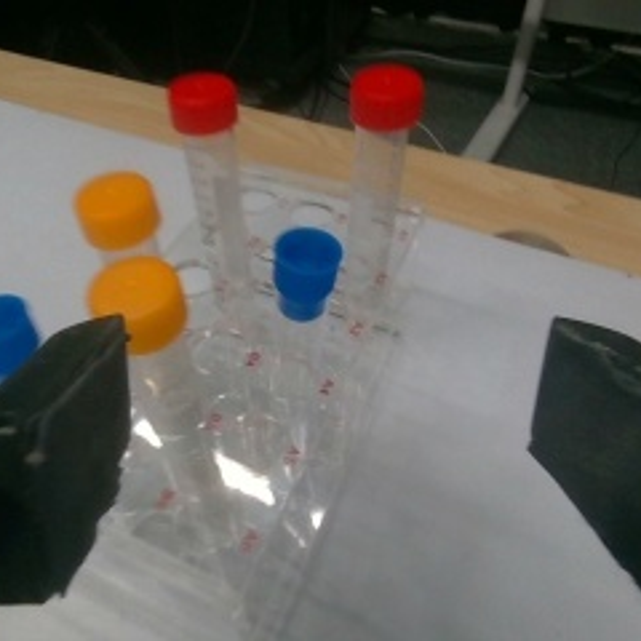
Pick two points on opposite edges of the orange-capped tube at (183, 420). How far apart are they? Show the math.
Actual size ≈ 7.2 cm
Edge pixels: (121, 260), (232, 546)
Size in pixels = √((232 - 121)² + (546 - 260)²) = 307 px
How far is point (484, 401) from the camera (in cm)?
24.4
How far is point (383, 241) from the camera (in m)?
0.203
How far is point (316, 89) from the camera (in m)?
1.686
